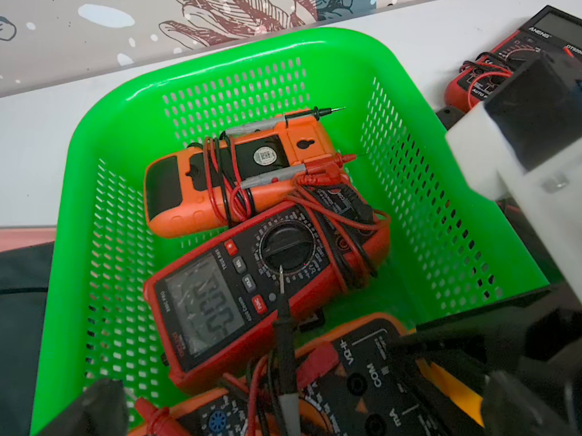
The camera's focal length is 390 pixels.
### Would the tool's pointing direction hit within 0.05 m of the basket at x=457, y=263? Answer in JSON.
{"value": false}

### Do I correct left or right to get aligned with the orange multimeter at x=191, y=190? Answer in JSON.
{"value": "left"}

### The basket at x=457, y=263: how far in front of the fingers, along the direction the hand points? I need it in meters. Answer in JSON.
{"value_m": 0.136}

